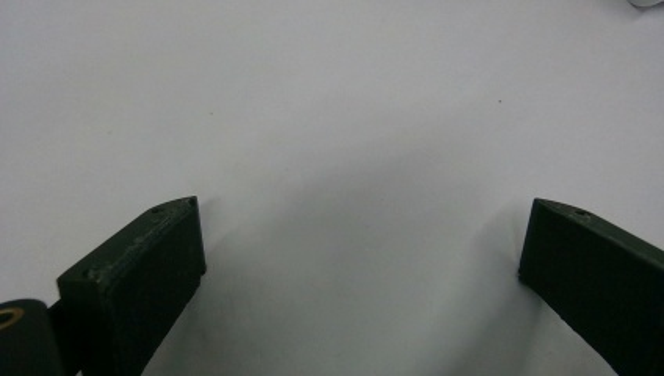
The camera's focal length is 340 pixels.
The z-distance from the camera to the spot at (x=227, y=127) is 12 centimetres.
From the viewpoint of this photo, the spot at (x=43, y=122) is 13 centimetres away.
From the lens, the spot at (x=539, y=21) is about 15 centimetres away.
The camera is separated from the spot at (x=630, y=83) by 13 centimetres.
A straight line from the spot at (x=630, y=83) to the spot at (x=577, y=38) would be 3 centimetres long.
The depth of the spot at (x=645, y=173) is 12 centimetres.
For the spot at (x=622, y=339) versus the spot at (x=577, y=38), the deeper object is the spot at (x=577, y=38).
